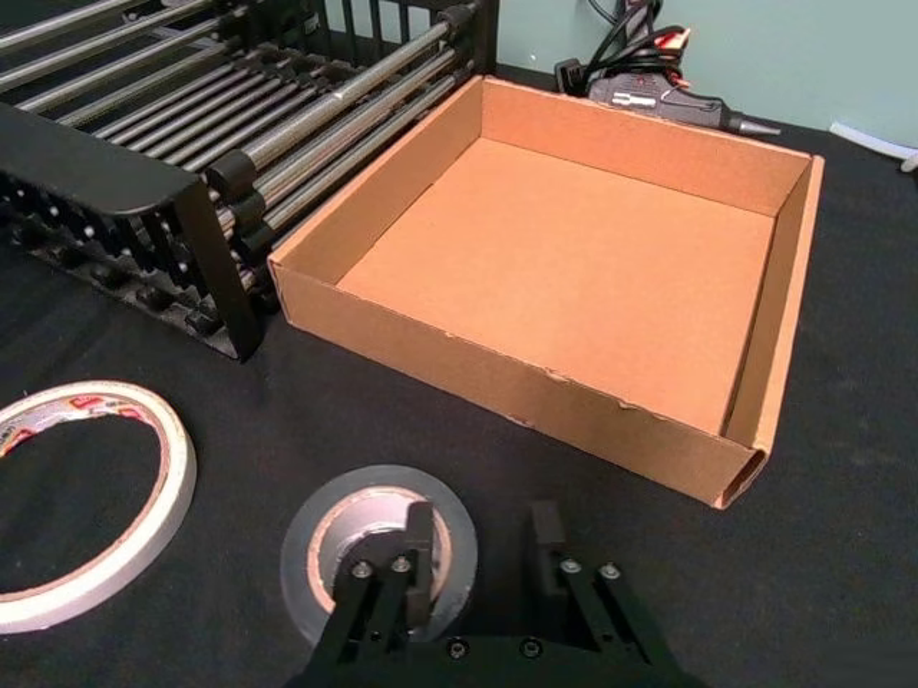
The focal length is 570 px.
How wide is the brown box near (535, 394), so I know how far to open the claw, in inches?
8.0 inches
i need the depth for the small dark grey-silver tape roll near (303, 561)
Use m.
0.181 meters
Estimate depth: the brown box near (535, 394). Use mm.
210 millimeters
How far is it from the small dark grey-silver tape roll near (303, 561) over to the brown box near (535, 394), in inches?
3.9 inches
